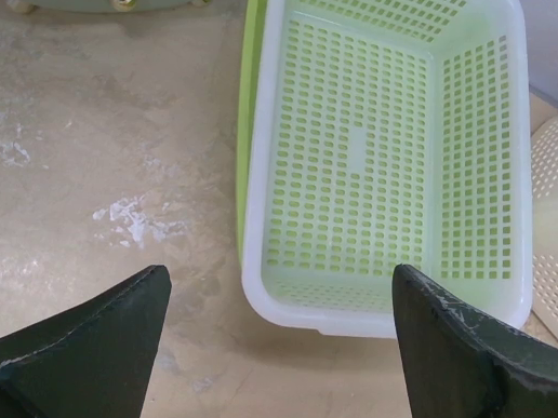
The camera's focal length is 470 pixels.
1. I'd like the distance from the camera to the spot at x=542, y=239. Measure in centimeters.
45.0 cm or so.
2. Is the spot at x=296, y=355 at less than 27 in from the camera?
yes
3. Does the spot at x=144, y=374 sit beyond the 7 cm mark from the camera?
yes
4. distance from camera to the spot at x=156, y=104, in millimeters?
I'd say 429 mm.
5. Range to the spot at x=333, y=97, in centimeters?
Its depth is about 47.9 cm.
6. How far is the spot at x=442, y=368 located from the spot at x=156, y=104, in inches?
15.1 in or so.
